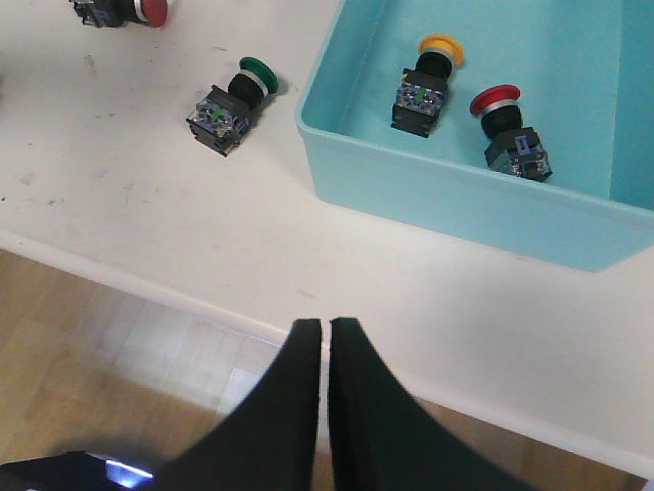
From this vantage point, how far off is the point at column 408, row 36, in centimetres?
~45.7 cm

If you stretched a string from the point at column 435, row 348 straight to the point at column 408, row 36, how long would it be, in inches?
~11.0 in

